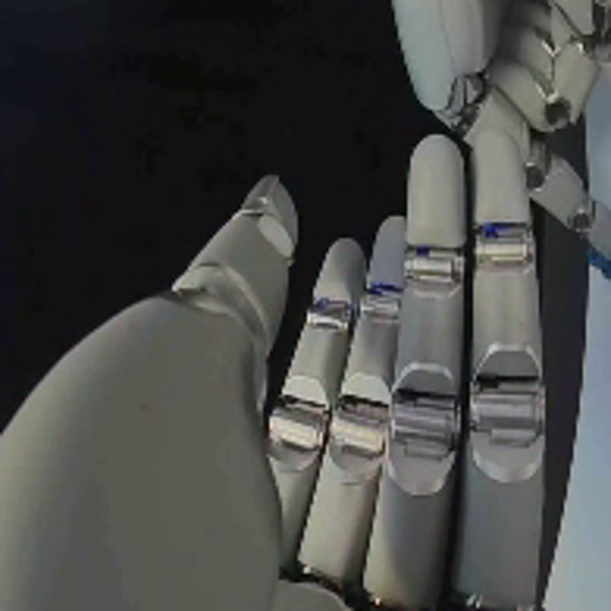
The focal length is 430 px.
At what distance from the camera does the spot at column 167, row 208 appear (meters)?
The depth is 0.596 m.

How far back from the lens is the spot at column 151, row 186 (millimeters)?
I'd estimate 606 mm.

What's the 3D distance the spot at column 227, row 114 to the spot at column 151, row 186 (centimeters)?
Around 14.4 cm, point to point.

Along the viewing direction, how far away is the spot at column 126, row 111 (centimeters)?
63.8 cm from the camera.

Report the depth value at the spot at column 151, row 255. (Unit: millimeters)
Maybe 585 mm.

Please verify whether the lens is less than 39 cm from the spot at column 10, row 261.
no

